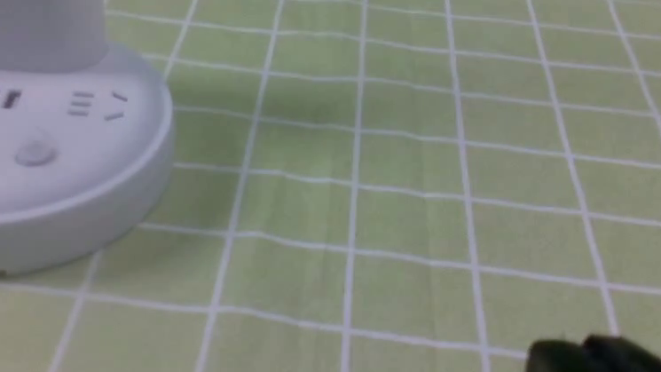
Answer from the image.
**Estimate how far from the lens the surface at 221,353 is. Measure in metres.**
Somewhere near 0.273 metres.

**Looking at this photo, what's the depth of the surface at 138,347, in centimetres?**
It's about 27.0 centimetres away.

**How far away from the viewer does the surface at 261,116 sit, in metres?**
Depth: 0.375 metres.

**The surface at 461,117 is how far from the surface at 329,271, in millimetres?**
Looks like 127 millimetres.

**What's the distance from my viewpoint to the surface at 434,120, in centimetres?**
I'd say 39.2 centimetres.

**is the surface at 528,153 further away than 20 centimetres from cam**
yes

